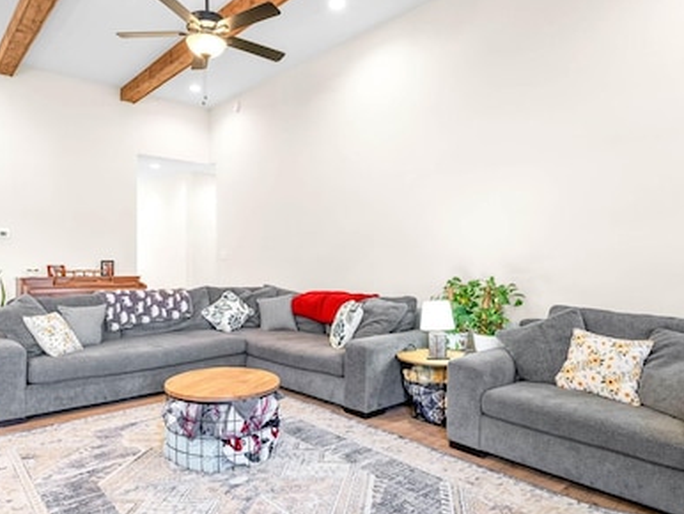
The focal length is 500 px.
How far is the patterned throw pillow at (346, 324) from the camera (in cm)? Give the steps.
Edges: (359, 301), (334, 348)
Real size ≈ 44.3 cm
Size in pixels = √((359 − 334)² + (348 − 301)²) = 53 px
Distance = focal length × real size / size in pixels = 500 × 44.3 / 53 = 417.9 cm
